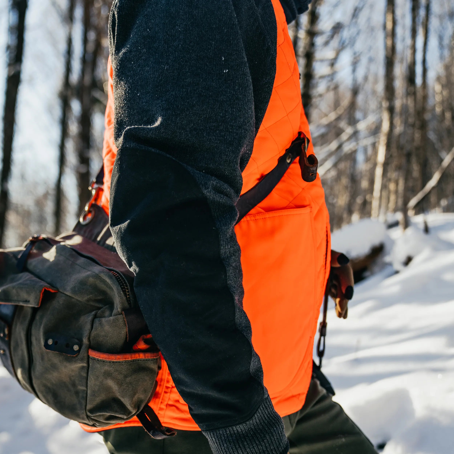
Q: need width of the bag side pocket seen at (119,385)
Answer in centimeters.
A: 10.4 centimeters.
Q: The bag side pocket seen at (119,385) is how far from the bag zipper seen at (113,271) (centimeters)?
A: 16.2 centimeters.
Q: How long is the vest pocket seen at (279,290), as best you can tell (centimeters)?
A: 27.7 centimeters.
